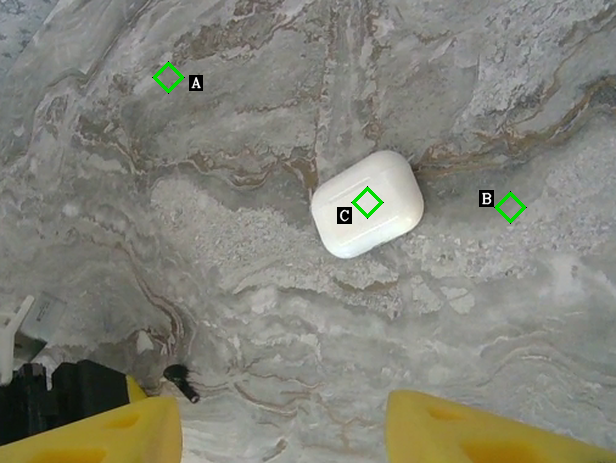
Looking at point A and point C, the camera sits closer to point C.
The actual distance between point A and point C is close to 9.2 inches.
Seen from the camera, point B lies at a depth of 8.8 inches.
